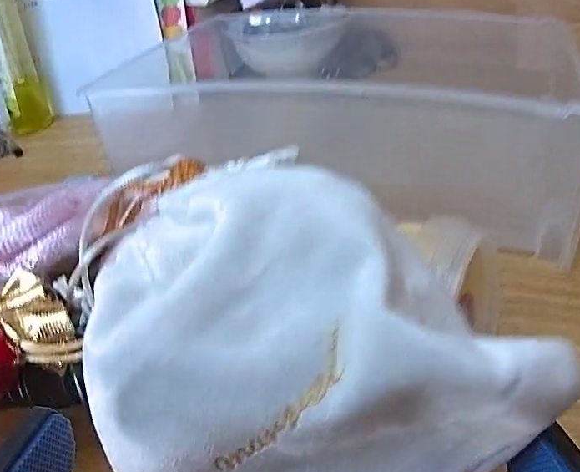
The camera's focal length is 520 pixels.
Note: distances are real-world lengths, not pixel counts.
The distance of the spot at (171,106) from the spot at (276,342) is about 17.8 centimetres.
Seen from the camera, the spot at (352,467) lies at a depth of 9.1 centimetres.
The spot at (388,455) is at a depth of 8.9 centimetres.
